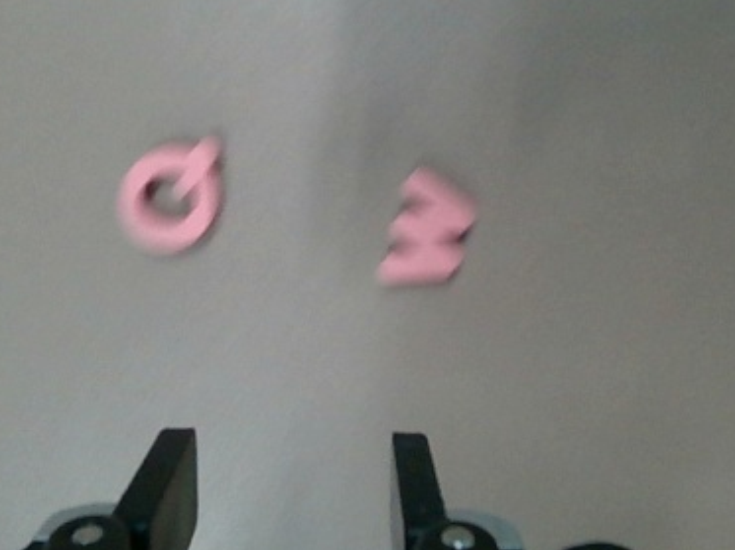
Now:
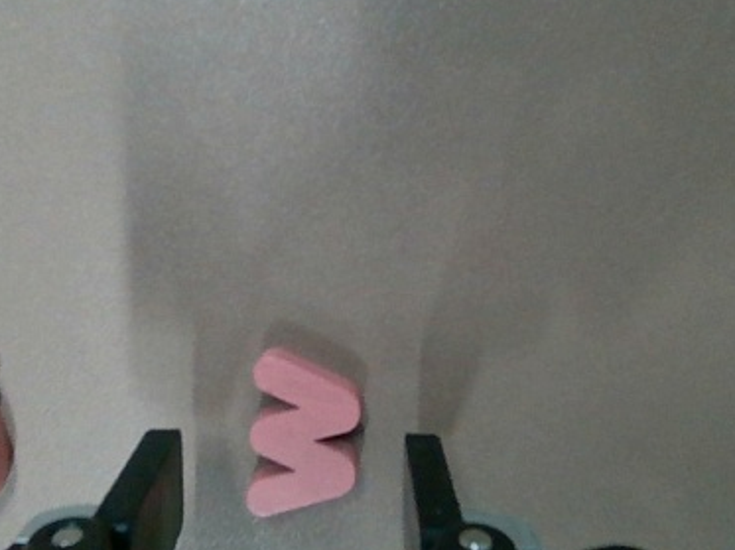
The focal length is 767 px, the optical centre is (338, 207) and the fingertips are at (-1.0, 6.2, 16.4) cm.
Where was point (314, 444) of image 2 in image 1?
[435, 239]
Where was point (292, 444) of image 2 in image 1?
[419, 237]
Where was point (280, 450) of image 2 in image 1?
[410, 239]
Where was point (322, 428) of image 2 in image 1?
[443, 227]
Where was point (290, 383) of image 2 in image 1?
[427, 193]
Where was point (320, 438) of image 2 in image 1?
[440, 235]
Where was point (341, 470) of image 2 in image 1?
[451, 258]
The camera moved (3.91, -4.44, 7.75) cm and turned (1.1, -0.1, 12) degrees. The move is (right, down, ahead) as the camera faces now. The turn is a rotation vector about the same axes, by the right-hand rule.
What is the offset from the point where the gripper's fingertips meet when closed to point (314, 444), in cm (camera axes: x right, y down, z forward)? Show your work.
Same point in image 1: (435, 239)
Lens distortion: small
With the camera's turn undone = (435, 239) rotated by (-1.1, 0.1, -12) degrees = (442, 233)
Shift in y = 233 - 444 = -211 px
Pixels from centre = 233 - 207 = 26 px
Depth = (focal length · move down - pixels from centre · move ahead) / shift = (767 · (-4.44) - 26 · 7.75) / (-211) = (-3405.48 - 201.5) / (-211) = -3606.98 / (-211) = 17.1 cm
Right of the camera = (x - centre x) · depth / focal length = (314 - 338) · 17.1 / 767 = -0.5 cm
Down from the camera = (y - centre y) · depth / focal length = (444 - 207) · 17.1 / 767 = 5.3 cm
From the fingertips = (right, down, depth) - fingertips = (-0.5, 5.3, 17.1) - (-1.0, 6.2, 16.4) = (0.5, -0.9, 0.7) cm
Between the fingers? maybe
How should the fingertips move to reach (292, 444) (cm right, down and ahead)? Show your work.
Same point in image 1: (419, 237)
Lens distortion: small
With the camera's turn undone = (419, 237) rotated by (-1.1, 0.1, -12) degrees = (426, 234)
Shift in y = 234 - 444 = -210 px
Pixels from centre = 234 - 207 = 27 px
Depth = (focal length · move down - pixels from centre · move ahead) / shift = (767 · (-4.44) - 27 · 7.75) / (-210) = (-3405.48 - 209.25) / (-210) = -3614.73 / (-210) = 17.2 cm
Right of the camera = (x - centre x) · depth / focal length = (292 - 338) · 17.2 / 767 = -1.0 cm
Down from the camera = (y - centre y) · depth / focal length = (444 - 207) · 17.2 / 767 = 5.3 cm
From the fingertips = (right, down, depth) - fingertips = (-1.0, 5.3, 17.2) - (-1.0, 6.2, 16.4) = (0.0, -0.9, 0.8) cm
Between the fingers? maybe
